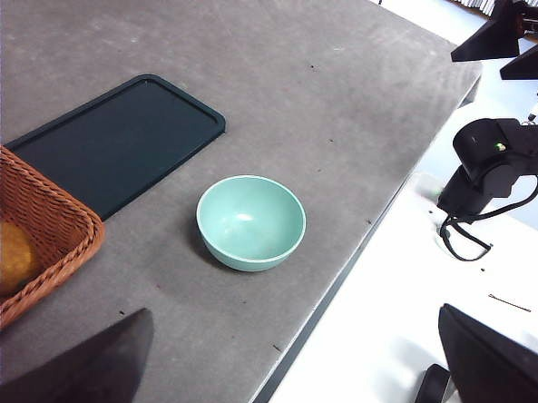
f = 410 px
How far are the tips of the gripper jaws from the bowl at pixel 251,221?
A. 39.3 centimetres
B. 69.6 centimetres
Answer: A.
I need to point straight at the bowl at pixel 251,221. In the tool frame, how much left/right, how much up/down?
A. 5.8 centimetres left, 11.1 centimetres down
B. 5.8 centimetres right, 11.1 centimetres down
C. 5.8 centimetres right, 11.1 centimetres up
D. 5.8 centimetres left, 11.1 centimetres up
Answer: A.
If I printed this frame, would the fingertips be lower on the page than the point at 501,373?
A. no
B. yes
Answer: A.
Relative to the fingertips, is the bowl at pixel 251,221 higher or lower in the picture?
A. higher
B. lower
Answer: A.
